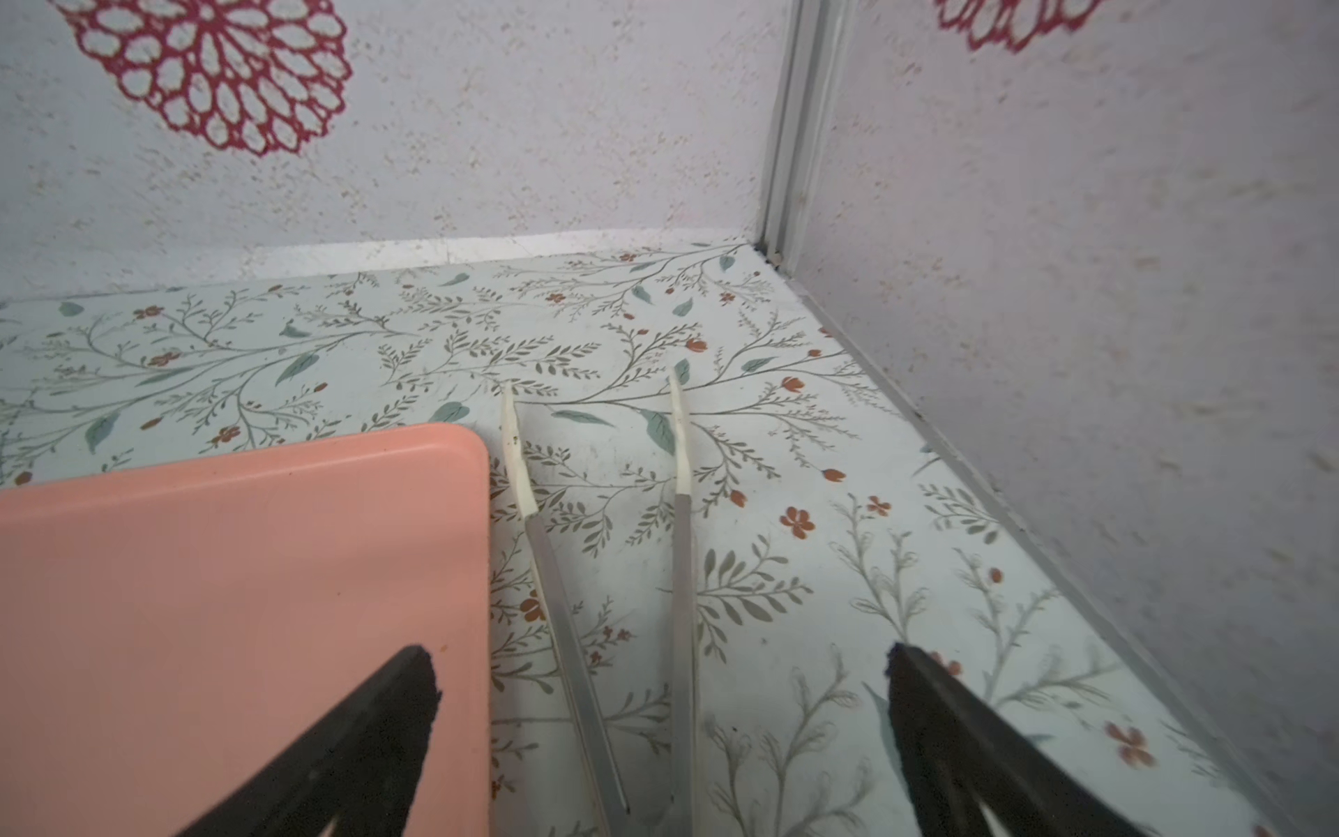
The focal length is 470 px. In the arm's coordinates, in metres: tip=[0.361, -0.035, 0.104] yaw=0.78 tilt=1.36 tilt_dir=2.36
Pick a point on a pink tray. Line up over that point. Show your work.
Pink tray: at (211, 591)
Going straight down, the gripper lands at: (661, 809)
Gap right in the image: about -0.186 m
Gap up in the image: about 0.065 m
Image right, in the arm's axes = (cos(yaw), sin(yaw)) = (cos(0.78), sin(0.78)) = (0.711, 0.703)
Image up, in the arm's axes = (-sin(yaw), cos(yaw)) = (-0.703, 0.711)
Move = gap right * image right + gap up * image up = -0.186 * (0.711, 0.703) + 0.065 * (-0.703, 0.711) = (-0.178, -0.085) m
Goal = tip + move = (0.361, -0.035) + (-0.178, -0.085) = (0.183, -0.120) m
Length of the move = sqrt((-0.178)^2 + (-0.085)^2) = 0.197 m
Lined up before moving (within 0.02 m)? 0.197 >= 0.02, so no
